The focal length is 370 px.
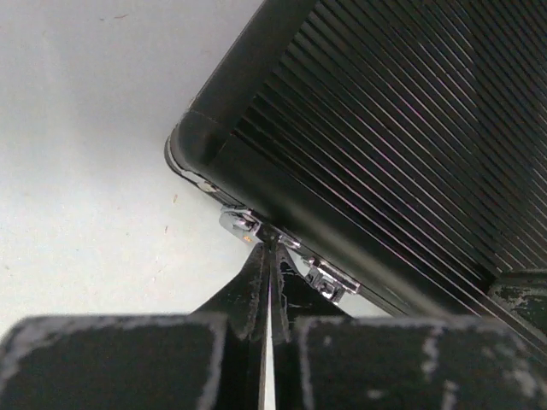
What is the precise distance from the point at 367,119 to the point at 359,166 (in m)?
0.022

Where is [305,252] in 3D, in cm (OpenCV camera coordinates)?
(1.3, 2.0, 15.3)

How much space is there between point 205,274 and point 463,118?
0.156 metres

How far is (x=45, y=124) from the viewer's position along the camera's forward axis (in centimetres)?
15.8

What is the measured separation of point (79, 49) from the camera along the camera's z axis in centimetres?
16.3

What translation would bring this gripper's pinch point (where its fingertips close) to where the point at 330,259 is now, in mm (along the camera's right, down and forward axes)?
(25, 4, 3)

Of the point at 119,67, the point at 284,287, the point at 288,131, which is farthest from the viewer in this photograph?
the point at 119,67

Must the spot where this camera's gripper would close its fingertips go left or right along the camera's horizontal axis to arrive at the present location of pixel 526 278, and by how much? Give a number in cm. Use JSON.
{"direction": "right", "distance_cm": 11.2}

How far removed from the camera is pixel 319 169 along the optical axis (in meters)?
0.150

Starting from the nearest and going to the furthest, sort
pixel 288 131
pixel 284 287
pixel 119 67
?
pixel 284 287 → pixel 288 131 → pixel 119 67

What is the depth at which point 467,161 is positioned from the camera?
0.623ft

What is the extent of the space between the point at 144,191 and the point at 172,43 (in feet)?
0.241

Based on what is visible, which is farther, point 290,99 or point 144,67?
point 144,67

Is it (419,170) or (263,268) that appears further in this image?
(419,170)

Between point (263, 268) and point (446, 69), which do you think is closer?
point (263, 268)

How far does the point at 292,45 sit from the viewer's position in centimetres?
14.7

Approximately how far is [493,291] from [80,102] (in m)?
0.211

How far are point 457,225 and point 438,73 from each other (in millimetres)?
79

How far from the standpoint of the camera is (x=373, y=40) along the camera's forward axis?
0.168m

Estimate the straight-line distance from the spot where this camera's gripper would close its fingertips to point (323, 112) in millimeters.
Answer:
61

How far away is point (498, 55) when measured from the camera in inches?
8.07

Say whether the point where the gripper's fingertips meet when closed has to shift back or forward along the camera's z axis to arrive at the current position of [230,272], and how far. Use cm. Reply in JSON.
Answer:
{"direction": "forward", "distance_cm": 4.2}

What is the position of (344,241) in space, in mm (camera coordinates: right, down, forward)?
(29, 15, 147)

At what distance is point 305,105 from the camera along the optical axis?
0.494 ft

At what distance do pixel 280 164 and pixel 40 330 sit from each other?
114 mm

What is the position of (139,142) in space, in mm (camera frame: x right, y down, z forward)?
(-63, -30, 173)

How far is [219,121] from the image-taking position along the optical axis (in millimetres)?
131
